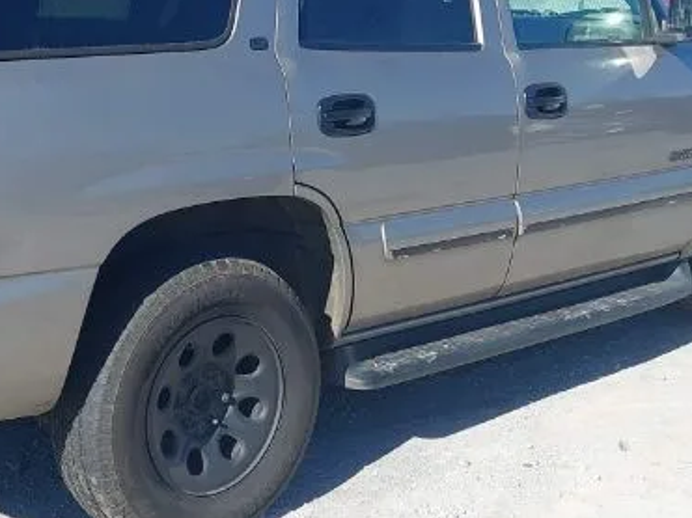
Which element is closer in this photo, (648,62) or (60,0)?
(60,0)

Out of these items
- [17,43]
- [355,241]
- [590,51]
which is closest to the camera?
[17,43]

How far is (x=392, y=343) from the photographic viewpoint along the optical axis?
4.49 metres

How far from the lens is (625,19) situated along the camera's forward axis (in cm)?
525

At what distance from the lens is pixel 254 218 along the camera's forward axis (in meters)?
3.82

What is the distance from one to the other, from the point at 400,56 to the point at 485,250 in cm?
76

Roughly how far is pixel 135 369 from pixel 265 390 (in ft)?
1.87

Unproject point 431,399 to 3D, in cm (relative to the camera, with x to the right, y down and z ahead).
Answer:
(33, 54, 522)

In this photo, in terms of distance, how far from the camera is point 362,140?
401 centimetres

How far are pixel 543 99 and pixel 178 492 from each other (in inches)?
75.0

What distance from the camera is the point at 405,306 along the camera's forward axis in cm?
439

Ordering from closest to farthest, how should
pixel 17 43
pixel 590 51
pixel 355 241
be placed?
pixel 17 43
pixel 355 241
pixel 590 51

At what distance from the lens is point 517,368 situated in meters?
5.61

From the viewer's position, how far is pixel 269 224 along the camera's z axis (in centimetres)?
390

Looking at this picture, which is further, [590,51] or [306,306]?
[590,51]

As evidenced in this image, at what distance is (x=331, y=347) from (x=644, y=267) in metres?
1.78

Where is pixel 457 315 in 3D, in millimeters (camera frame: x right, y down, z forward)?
(381, 194, 4651)

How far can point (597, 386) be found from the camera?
17.8 feet

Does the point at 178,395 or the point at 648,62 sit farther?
the point at 648,62

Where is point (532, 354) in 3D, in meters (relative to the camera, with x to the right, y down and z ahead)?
(0.78, 0.41, 5.78)

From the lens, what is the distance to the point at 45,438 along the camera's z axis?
4574 mm

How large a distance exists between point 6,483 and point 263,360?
0.98 meters

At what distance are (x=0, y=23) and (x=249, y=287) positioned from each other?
3.47ft
